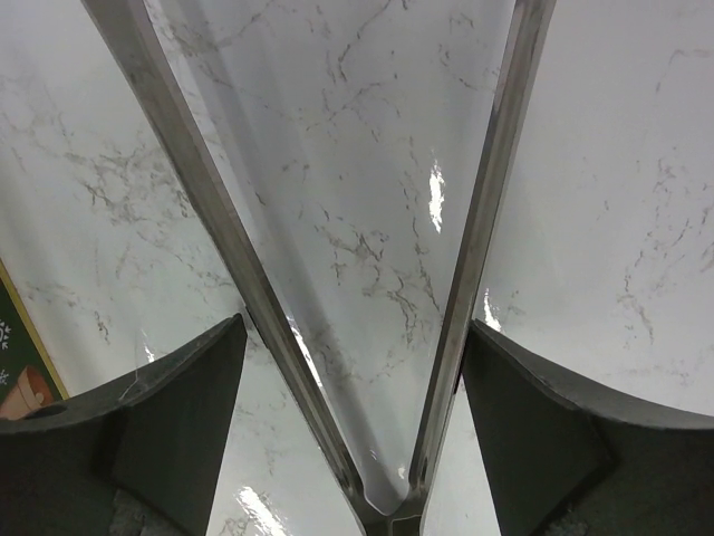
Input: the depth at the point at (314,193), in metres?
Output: 0.137 metres
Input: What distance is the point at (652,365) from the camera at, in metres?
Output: 0.157 metres
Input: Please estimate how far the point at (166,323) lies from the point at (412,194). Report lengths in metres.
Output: 0.098 metres
